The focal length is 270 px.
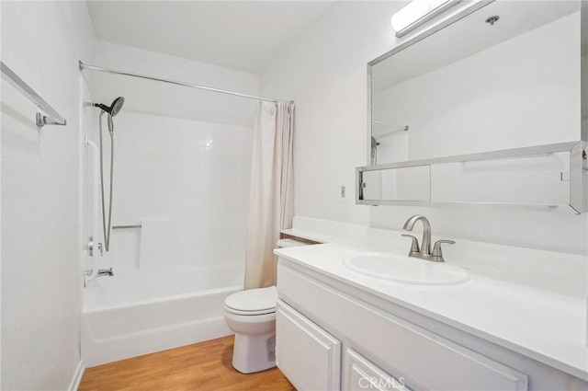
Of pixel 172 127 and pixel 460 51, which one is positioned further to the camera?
pixel 172 127

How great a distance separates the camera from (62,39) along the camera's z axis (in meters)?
1.40

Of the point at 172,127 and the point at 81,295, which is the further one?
the point at 172,127

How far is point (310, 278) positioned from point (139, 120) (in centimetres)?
229

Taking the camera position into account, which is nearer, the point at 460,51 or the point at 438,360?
the point at 438,360

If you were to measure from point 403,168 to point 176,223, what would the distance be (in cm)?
224

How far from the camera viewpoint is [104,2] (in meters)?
1.90

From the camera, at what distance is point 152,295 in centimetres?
253

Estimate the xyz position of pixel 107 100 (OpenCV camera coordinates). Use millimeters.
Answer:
(-1656, -842, 2434)

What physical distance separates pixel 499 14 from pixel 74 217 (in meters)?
2.34

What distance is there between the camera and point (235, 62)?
2773mm

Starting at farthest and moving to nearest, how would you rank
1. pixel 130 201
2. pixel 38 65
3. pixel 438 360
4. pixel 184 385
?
1. pixel 130 201
2. pixel 184 385
3. pixel 38 65
4. pixel 438 360

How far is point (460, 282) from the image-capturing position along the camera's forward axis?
93 centimetres

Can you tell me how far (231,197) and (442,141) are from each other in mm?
2241

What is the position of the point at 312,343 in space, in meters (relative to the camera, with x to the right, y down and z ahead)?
(0.08, 0.65, 1.20)

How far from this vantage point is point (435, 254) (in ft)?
3.89

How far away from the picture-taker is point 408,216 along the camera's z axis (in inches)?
55.9

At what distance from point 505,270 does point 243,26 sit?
233 centimetres

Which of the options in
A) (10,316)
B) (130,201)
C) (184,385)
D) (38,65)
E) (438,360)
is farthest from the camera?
(130,201)

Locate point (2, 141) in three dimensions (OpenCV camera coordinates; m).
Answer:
(-0.86, -0.16, 0.81)

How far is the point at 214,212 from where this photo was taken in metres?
2.94

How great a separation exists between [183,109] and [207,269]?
1.66m

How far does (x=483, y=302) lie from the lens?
0.79 m
